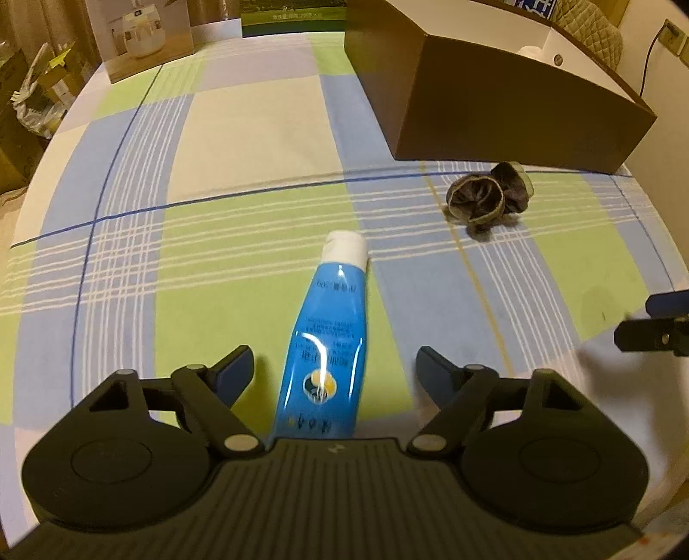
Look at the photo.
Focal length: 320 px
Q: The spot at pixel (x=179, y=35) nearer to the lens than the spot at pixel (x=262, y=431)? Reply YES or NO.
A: NO
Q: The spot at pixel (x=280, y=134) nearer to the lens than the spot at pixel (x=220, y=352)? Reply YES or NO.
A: NO
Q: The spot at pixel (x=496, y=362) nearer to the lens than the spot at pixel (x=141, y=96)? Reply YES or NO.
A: YES
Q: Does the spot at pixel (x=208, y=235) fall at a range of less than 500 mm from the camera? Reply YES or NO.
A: YES
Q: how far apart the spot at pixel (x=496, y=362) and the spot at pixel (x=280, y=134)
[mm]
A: ~246 mm
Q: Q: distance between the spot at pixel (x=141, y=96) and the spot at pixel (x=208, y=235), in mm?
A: ~245 mm
